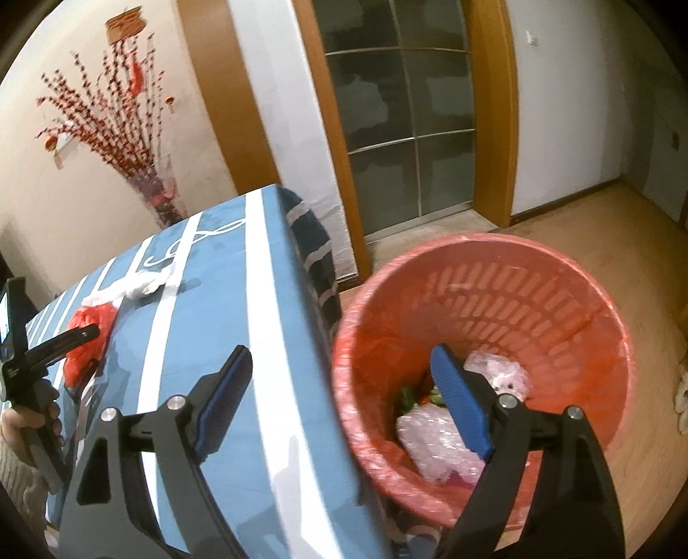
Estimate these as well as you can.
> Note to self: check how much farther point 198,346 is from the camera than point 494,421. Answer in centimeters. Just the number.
15.1
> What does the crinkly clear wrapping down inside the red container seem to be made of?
Thin clear plastic
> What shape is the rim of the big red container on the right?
Round
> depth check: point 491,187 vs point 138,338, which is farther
point 491,187
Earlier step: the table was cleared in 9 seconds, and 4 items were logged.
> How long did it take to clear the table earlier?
9 seconds
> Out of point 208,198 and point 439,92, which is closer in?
point 208,198
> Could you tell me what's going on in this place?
A gripper with blue-padded fingers is held over a table with a blue and white striped cloth, next to a red container with some plastic-wrapped things in it. A red bag and a white item lie on the table, and a tall arrangement of red-berried branches stands at the far end. At the left edge, a hand is holding another black device, and a doorway is in the background.
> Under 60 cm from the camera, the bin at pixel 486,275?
yes
